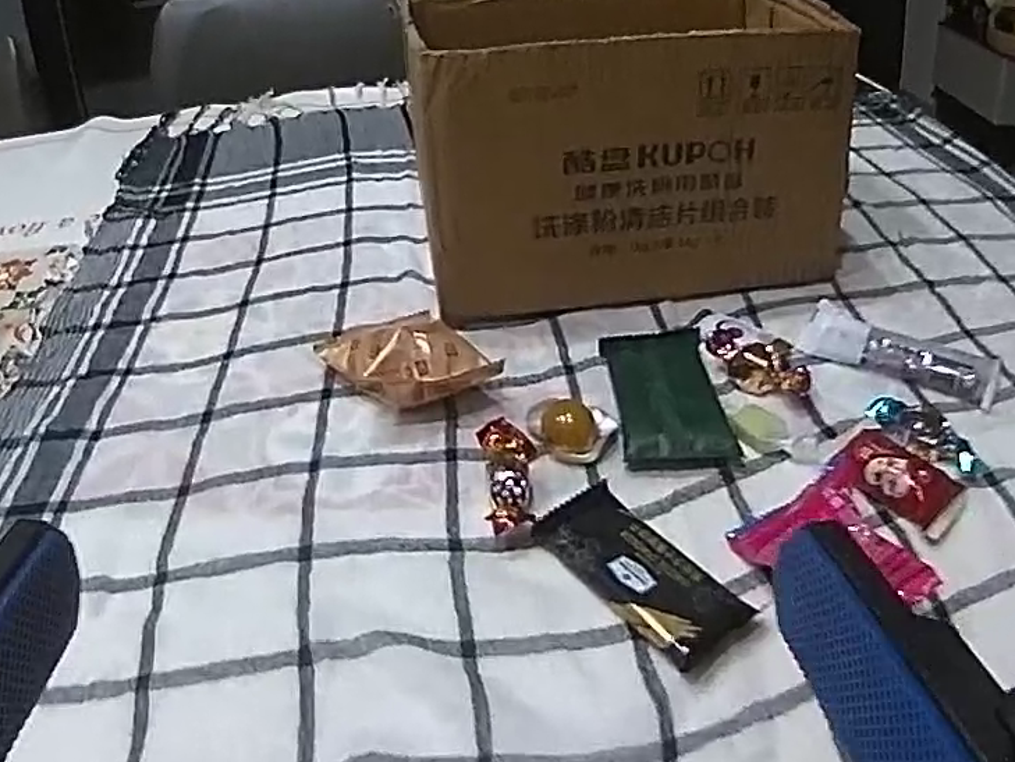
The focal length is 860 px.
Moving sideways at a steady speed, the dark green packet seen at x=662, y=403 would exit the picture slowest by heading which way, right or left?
Left
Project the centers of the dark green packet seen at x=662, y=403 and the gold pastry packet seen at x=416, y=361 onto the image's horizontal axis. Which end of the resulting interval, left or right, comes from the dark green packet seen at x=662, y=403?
Right
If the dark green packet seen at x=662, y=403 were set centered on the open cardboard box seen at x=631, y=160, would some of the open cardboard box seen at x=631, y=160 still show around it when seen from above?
Yes
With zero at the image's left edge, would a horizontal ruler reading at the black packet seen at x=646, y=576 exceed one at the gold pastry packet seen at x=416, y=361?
Yes
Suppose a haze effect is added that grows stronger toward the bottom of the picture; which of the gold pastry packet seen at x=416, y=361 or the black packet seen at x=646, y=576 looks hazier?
The black packet
